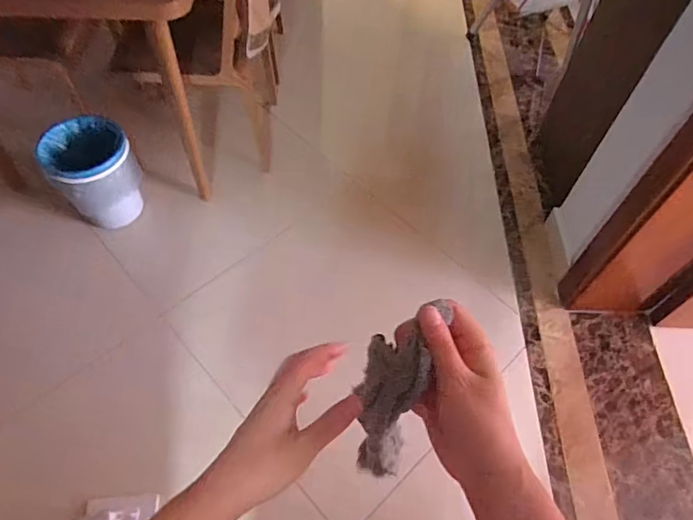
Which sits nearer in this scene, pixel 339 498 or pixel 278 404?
pixel 278 404

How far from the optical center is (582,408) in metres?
1.310

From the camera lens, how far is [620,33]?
3.949ft

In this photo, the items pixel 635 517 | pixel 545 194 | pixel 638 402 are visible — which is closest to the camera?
pixel 635 517

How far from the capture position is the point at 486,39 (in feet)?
6.889

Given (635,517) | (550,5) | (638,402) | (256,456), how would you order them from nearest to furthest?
(256,456), (635,517), (638,402), (550,5)

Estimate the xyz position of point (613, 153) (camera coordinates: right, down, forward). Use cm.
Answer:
(68.0, -27.2, 123.6)

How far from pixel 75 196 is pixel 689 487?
1.797m

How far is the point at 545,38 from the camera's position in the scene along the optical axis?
2.139m

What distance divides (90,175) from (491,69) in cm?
162.8

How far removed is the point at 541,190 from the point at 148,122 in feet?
4.340

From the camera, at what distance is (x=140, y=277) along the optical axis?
1722mm

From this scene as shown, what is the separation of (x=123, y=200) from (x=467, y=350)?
141.5 cm

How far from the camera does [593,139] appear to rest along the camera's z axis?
4.400ft

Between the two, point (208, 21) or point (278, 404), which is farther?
point (208, 21)

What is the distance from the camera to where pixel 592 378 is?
1.385 meters

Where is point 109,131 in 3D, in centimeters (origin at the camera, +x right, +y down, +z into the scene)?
(-69.1, -37.3, 141.5)

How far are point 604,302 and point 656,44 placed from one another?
26.95 inches

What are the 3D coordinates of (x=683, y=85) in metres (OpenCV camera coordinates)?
(0.685, -0.355, 0.989)

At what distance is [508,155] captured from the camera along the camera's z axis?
1818 mm

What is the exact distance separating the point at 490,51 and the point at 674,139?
4.162 feet

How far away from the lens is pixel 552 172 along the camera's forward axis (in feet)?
5.195

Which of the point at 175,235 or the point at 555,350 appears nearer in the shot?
the point at 555,350
